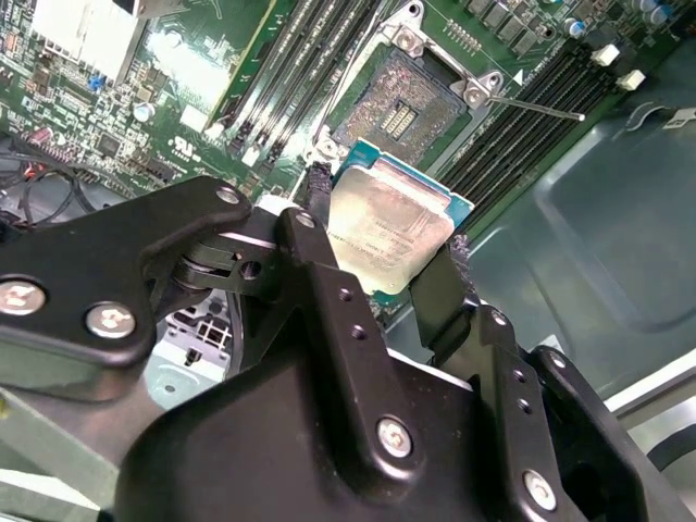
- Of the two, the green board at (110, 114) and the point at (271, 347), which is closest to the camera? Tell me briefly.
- It's the point at (271, 347).
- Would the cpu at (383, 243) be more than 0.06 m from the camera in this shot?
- yep
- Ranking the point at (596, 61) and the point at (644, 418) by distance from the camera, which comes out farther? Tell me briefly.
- The point at (596, 61), I'd say.
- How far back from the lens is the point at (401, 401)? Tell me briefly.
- Around 0.069 m.
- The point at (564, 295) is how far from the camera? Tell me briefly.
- Around 0.201 m.
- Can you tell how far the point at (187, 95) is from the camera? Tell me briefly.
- 0.239 m.
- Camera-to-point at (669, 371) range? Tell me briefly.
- The point at (669, 371) sits about 0.138 m away.
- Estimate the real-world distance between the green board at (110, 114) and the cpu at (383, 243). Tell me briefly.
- My estimate is 0.195 m.
